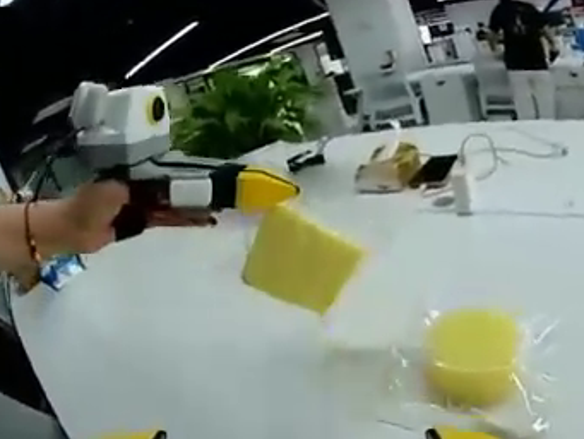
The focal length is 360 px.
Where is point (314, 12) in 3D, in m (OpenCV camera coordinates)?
(0.332, -3.260, 4.993)

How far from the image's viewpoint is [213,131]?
797 mm

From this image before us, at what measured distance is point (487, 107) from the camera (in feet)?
9.02

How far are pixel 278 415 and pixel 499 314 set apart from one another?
21.3 centimetres

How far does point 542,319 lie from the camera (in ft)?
0.90

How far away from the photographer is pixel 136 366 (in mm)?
428

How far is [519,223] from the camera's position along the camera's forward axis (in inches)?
16.98

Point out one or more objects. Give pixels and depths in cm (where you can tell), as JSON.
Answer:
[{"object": "yellow square block", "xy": [300, 258], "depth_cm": 29.4}, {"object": "clear plastic wrapper", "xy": [405, 386]}, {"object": "round yellow block", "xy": [475, 352], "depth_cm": 23.4}]

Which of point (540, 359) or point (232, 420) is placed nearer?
point (540, 359)

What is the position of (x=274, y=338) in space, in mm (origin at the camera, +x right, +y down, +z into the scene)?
(-20, 134, 393)

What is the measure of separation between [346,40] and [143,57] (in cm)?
304.9

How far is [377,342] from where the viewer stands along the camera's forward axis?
33.4cm

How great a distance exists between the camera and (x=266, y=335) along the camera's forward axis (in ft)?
1.33

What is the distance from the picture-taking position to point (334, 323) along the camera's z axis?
1.262 feet

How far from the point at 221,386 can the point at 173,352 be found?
0.12m

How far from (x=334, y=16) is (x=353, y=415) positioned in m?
5.78

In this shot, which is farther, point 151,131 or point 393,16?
point 393,16

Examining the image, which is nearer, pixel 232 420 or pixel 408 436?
pixel 408 436
